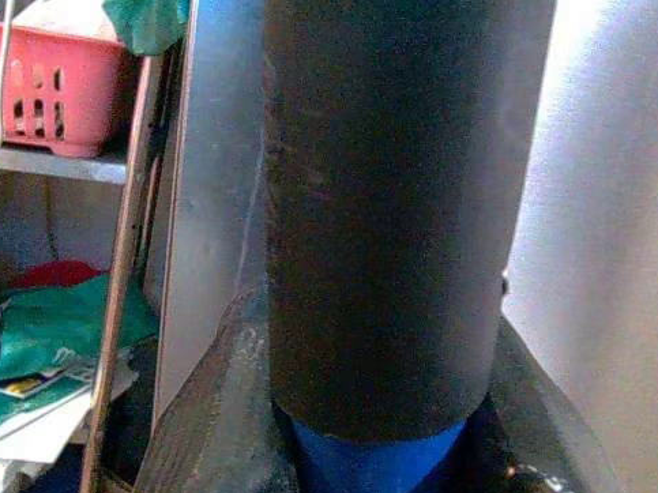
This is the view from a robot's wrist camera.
Give the depth of the spot at 653,357 relative to the camera. (Unit: centimetres) Write numbers in words.
Fifty-one centimetres.
Kindly provide the distance between the spot at 181,109 and the spot at 74,102. (Unit: centimetres) Write numbers in words.
Twenty-eight centimetres.
Does the spot at 74,102 or the spot at 176,214 sit farther from the camera?
The spot at 74,102.
Depth estimate for the spot at 181,109, please. (Unit: centimetres) Write numbers in words.
Thirty-six centimetres.
With the spot at 85,478 as zero, what's the depth of the spot at 63,203? (Unit: centimetres) Write numbers in words.
Twenty-five centimetres.
What's the camera's distance to the spot at 262,368? (Unit: centimetres) Write numbers in words.
Seven centimetres.
